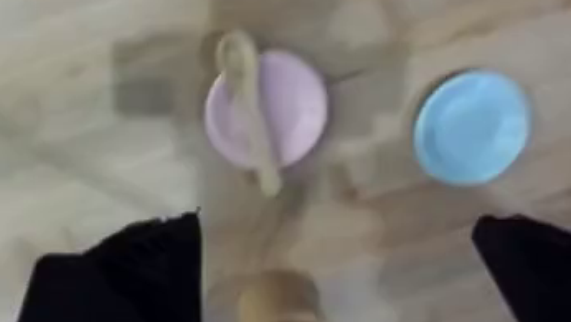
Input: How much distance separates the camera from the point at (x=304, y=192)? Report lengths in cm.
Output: Around 42.9 centimeters.
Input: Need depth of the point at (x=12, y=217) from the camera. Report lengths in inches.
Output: Depth: 15.3 inches.
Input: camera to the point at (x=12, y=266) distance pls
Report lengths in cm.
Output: That's 39.8 centimeters.
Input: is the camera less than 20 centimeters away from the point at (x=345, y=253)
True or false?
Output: False
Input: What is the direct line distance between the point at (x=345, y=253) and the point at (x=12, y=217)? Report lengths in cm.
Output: roughly 23.9 centimeters
